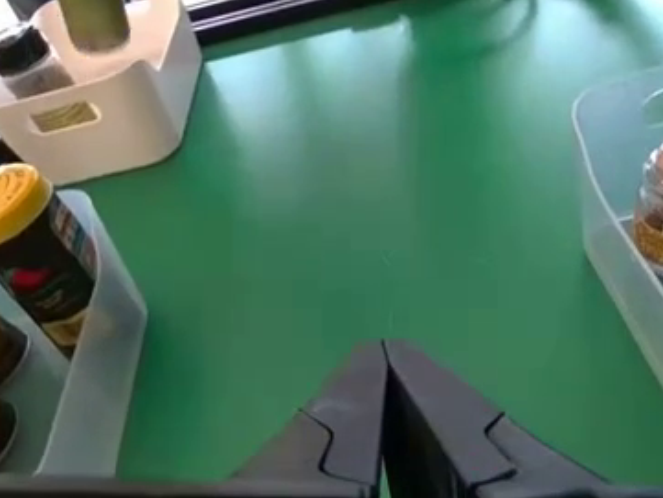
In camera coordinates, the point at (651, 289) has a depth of 23.0 cm.
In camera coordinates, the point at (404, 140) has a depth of 41.2 cm.
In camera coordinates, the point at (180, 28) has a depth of 51.5 cm.
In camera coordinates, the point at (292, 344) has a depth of 31.7 cm.
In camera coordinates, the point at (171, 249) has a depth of 39.4 cm.
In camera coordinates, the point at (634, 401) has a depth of 25.2 cm.
